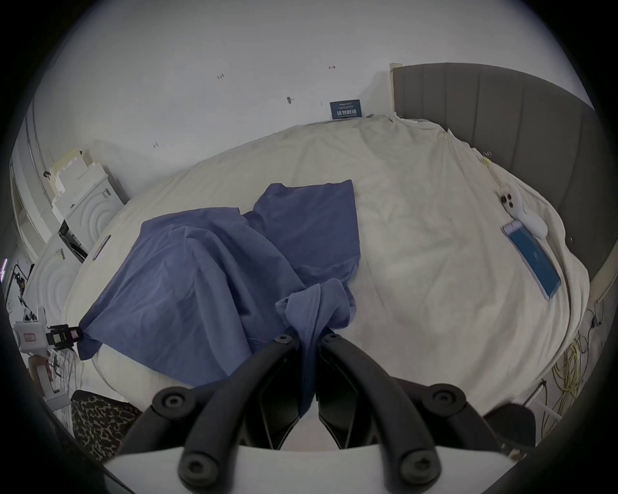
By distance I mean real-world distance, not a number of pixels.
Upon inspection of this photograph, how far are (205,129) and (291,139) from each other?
2.286ft

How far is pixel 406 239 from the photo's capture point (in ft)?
0.756

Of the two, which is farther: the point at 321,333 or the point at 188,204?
the point at 188,204

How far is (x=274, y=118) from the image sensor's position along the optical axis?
35.07 inches

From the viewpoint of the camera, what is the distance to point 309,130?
0.731 m

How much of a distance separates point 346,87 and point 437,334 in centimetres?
117.8

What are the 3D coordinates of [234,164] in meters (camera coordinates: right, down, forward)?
(-0.274, -0.304, 0.594)

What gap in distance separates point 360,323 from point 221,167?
0.726 m

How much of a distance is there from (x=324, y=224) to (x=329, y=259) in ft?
0.204

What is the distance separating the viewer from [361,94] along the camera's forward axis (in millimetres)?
788

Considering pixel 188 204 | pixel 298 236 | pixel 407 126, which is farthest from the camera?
pixel 407 126

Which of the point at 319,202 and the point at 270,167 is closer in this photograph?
the point at 319,202

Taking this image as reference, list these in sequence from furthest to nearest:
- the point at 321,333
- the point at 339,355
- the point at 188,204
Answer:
the point at 188,204 > the point at 321,333 > the point at 339,355

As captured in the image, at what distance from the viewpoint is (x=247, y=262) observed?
0.726 feet

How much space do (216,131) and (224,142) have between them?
3.66 inches

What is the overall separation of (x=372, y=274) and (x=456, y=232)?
15.4 centimetres

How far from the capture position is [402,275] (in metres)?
0.199

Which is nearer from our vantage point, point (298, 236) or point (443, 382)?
point (443, 382)

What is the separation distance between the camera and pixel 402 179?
31.3cm

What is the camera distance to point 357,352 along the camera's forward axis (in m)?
0.072

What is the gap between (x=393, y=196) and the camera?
29.0 centimetres

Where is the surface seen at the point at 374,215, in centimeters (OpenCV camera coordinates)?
(10.2, -5.1, 27.3)

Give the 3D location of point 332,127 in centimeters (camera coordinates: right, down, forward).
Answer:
(10.1, -52.8, 69.2)
